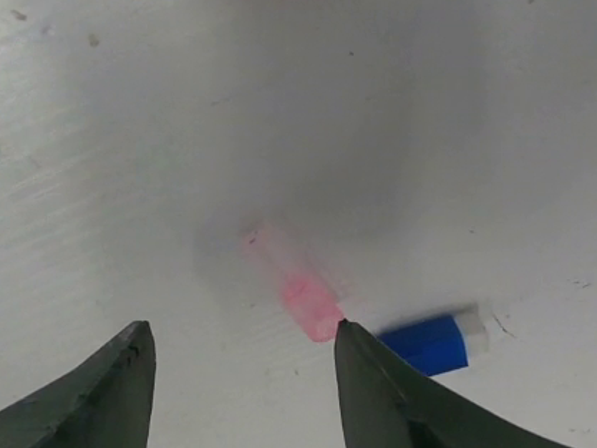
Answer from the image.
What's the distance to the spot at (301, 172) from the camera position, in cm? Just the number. 16.5
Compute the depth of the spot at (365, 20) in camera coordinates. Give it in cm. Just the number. 14.7
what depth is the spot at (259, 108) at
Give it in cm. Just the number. 15.5
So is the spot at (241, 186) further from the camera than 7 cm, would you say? Yes.
